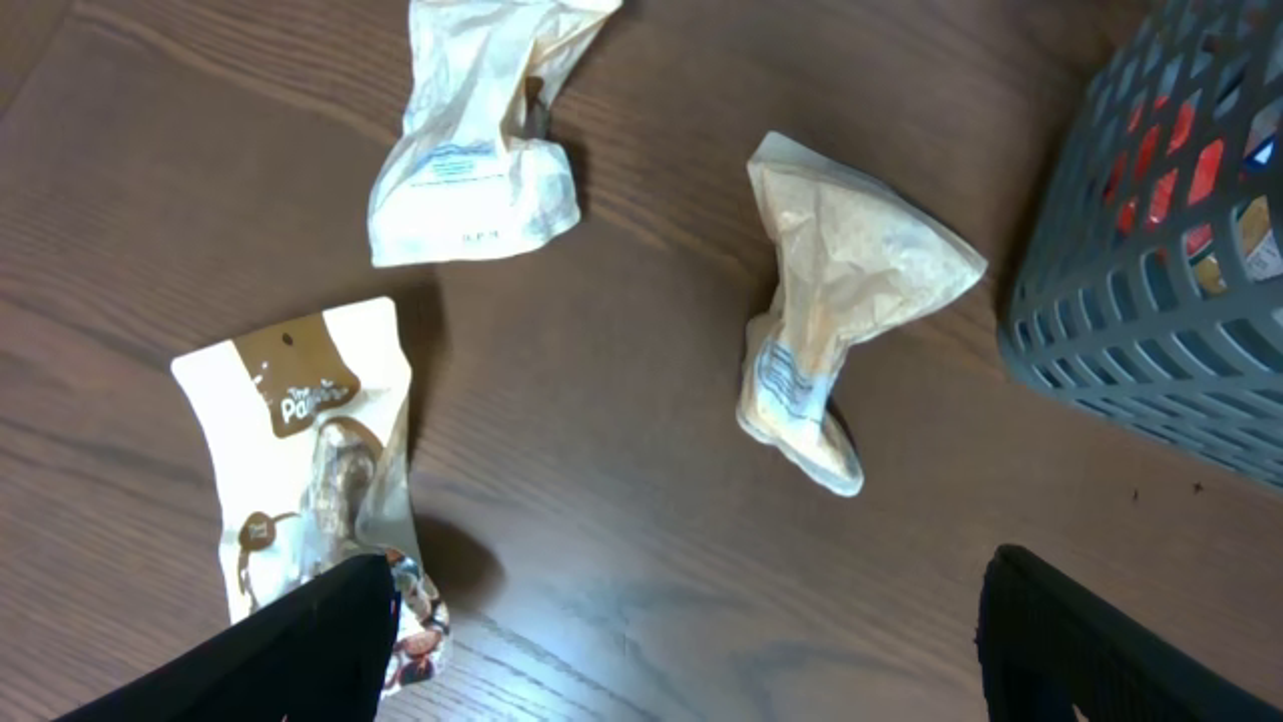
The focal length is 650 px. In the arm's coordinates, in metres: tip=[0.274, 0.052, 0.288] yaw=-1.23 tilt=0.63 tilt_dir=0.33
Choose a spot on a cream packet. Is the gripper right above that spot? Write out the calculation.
Cream packet: pixel (879, 267)
Where the gripper would land: (639, 507)
Gap right in the picture: about 0.136 m
Gap up in the picture: about 0.138 m
Picture right, in the arm's axes = (cos(yaw), sin(yaw)) = (cos(-1.23), sin(-1.23)) = (0.334, -0.942)
Picture up, in the arm's axes = (-sin(yaw), cos(yaw)) = (0.942, 0.334)
Move = gap right * picture right + gap up * picture up = 0.136 * (0.334, -0.942) + 0.138 * (0.942, 0.334) = (0.175, -0.082) m
Target = tip + move = (0.274, 0.052) + (0.175, -0.082) = (0.449, -0.030) m
Length of the move = sqrt(0.175^2 + (-0.082)^2) = 0.193 m
Lined up (within 0.02 m)? 0.193 >= 0.02, so no
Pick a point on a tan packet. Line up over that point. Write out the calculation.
Tan packet: pixel (295, 390)
Where the gripper would land: (639, 507)
Gap right in the picture: about -0.204 m
Gap up in the picture: about 0.065 m
Picture right, in the arm's axes = (cos(yaw), sin(yaw)) = (cos(-1.23), sin(-1.23)) = (0.334, -0.942)
Picture up, in the arm's axes = (-sin(yaw), cos(yaw)) = (0.942, 0.334)
Move = gap right * picture right + gap up * picture up = -0.204 * (0.334, -0.942) + 0.065 * (0.942, 0.334) = (-0.007, 0.214) m
Target = tip + move = (0.274, 0.052) + (-0.007, 0.214) = (0.267, 0.266) m
Length of the move = sqrt((-0.007)^2 + 0.214^2) = 0.214 m
Lined up before the move (within 0.02 m)? 0.214 >= 0.02, so no
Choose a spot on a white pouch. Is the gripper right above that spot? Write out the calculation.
White pouch: pixel (474, 187)
Where the gripper would land: (639, 507)
Gap right in the picture: about -0.097 m
Gap up in the picture: about 0.176 m
Picture right, in the arm's axes = (cos(yaw), sin(yaw)) = (cos(-1.23), sin(-1.23)) = (0.334, -0.942)
Picture up, in the arm's axes = (-sin(yaw), cos(yaw)) = (0.942, 0.334)
Move = gap right * picture right + gap up * picture up = -0.097 * (0.334, -0.942) + 0.176 * (0.942, 0.334) = (0.133, 0.150) m
Target = tip + move = (0.274, 0.052) + (0.133, 0.150) = (0.407, 0.202) m
Length of the move = sqrt(0.133^2 + 0.150^2) = 0.200 m
Lined up (within 0.02 m)? 0.200 >= 0.02, so no
